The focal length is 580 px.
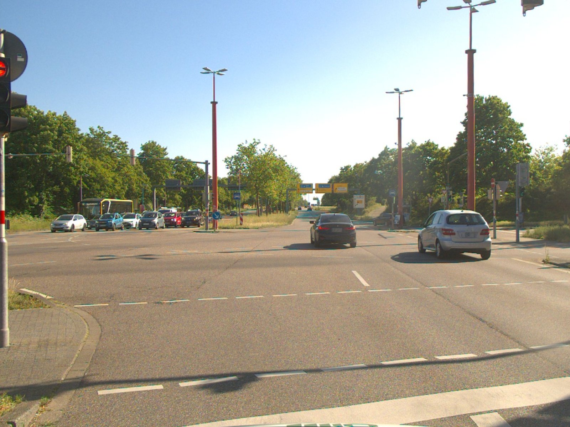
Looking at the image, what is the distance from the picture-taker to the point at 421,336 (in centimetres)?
730

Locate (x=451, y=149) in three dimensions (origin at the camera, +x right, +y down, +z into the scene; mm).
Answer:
(19803, -7190, 67639)

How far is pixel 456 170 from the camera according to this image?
64228mm

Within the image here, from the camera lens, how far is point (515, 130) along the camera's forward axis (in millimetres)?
65139

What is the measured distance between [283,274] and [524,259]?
8.99 m

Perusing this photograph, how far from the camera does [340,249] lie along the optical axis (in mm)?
23838

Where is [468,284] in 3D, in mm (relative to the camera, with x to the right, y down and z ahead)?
(4052, 1495, 12622)

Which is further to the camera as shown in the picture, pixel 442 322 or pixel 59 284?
pixel 59 284

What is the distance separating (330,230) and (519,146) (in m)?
50.3

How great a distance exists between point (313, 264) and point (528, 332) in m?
9.74

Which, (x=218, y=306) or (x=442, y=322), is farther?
(x=218, y=306)

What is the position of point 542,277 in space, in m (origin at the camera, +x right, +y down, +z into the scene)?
(6.33, 1.50, 13.94)

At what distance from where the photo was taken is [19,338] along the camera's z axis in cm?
721

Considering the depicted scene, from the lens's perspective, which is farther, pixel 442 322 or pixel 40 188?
pixel 40 188

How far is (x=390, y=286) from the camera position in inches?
490

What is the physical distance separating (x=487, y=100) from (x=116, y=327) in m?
65.8

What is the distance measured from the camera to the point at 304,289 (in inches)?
462

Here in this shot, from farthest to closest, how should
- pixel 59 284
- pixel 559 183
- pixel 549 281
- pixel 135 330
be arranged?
pixel 559 183 > pixel 549 281 > pixel 59 284 > pixel 135 330

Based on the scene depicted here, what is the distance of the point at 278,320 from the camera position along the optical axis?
27.7 feet

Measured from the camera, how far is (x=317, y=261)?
18.0 m

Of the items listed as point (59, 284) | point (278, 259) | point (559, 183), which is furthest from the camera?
point (559, 183)

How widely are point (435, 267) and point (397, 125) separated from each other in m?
40.1

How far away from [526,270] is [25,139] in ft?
195
